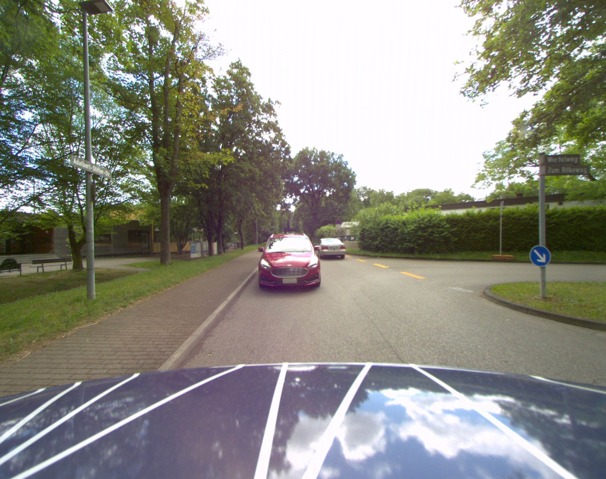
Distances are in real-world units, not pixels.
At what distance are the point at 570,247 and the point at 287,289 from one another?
1515 cm

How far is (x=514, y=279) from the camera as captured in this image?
9.01 metres

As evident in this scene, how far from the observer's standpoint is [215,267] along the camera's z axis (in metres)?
11.6

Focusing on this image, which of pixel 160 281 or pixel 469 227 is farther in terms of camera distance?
pixel 469 227

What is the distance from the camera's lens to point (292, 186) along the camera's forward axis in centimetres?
4514

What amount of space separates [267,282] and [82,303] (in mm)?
3995

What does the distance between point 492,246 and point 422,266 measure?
17.2 ft

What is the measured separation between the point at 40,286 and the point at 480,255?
75.4 feet

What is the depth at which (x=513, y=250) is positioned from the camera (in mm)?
14362

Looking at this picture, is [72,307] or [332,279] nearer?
[72,307]

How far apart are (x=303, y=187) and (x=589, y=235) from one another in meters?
44.6

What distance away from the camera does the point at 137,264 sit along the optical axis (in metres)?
20.1

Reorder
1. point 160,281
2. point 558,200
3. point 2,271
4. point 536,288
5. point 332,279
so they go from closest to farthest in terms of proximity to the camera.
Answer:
point 536,288, point 160,281, point 332,279, point 2,271, point 558,200

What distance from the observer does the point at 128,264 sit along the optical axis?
19.8 metres

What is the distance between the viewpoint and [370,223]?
1955 cm

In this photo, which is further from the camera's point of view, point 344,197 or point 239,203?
point 344,197

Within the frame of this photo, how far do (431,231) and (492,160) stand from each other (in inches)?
528

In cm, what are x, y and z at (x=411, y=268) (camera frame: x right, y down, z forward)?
(505, 135, 1203)

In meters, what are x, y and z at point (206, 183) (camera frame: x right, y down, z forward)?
(-6.22, -3.58, 15.38)

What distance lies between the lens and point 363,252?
18.9 m

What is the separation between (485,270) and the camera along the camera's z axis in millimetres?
11118

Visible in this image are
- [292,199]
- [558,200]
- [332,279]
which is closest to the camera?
[332,279]

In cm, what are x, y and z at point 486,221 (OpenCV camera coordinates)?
(1019, -101, 1464)
